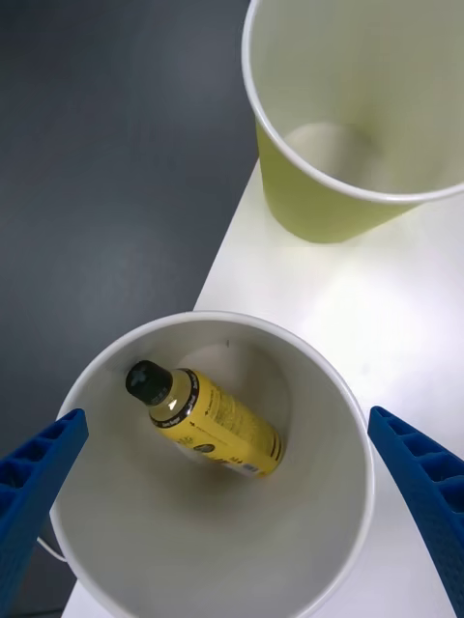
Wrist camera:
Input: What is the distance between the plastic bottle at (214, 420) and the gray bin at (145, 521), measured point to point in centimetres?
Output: 9.8cm
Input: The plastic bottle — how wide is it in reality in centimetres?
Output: 5.8cm
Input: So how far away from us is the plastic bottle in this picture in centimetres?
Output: 32.3cm
